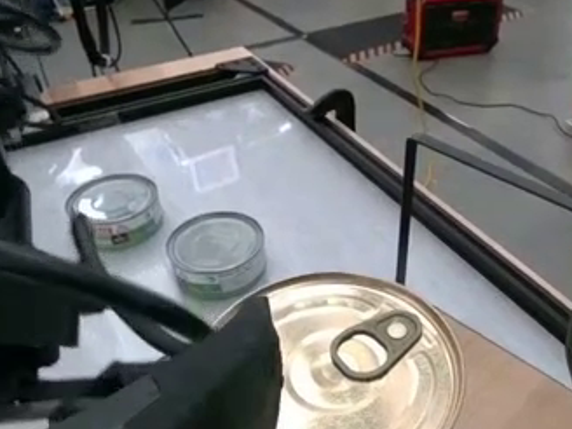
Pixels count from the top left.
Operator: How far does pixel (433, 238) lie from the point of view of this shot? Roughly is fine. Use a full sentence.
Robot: The camera sees pixel (433, 238) at a depth of 0.54 m.
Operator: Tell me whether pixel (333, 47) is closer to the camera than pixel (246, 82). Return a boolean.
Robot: False
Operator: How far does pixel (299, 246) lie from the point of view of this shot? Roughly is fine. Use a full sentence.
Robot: The distance from the camera to pixel (299, 246) comes out to 0.55 m.
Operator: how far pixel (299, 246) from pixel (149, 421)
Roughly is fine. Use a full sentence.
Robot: The distance separating pixel (299, 246) and pixel (149, 421) is roughly 0.49 m.
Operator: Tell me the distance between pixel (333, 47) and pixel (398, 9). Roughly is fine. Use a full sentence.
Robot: Pixel (333, 47) and pixel (398, 9) are 0.78 m apart.
